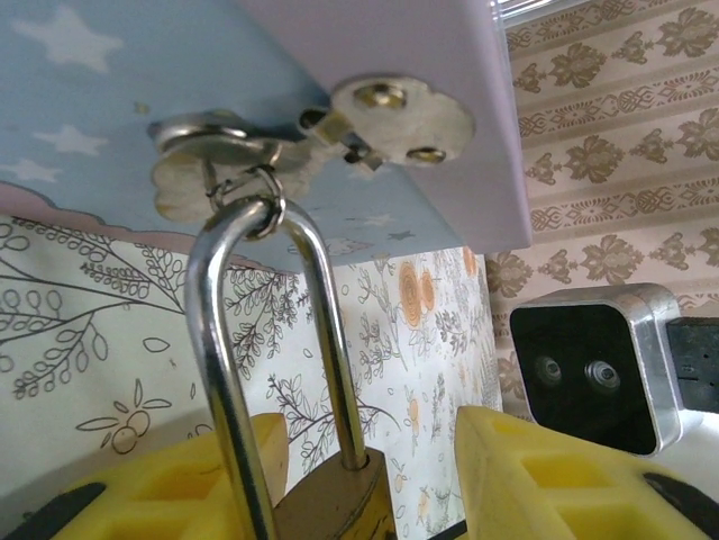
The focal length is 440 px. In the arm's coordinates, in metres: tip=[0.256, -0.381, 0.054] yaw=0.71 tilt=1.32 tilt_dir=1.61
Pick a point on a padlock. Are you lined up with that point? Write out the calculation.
Padlock: pixel (337, 506)
Where the gripper would land if lowered vertically: (229, 436)
Offset right in the picture ≈ -0.015 m (measured in the arm's xy plane; from this camera angle, the point appears right of the landing spot)
Offset up in the picture ≈ -0.014 m
Picture right, in the arm's axes = (cos(yaw), sin(yaw)) = (cos(0.71), sin(0.71)) = (0.758, 0.652)
Picture up, in the arm's axes = (-sin(yaw), cos(yaw)) = (-0.652, 0.758)
Move = offset right * picture right + offset up * picture up = -0.015 * (0.758, 0.652) + (-0.014) * (-0.652, 0.758) = (-0.002, -0.020) m
Target = tip + move = (0.256, -0.381) + (-0.002, -0.020) = (0.254, -0.401) m
Length of the move = sqrt((-0.002)^2 + (-0.020)^2) = 0.02010 m
Lined up (within 0.02 m)? 0.02010 >= 0.02, so no
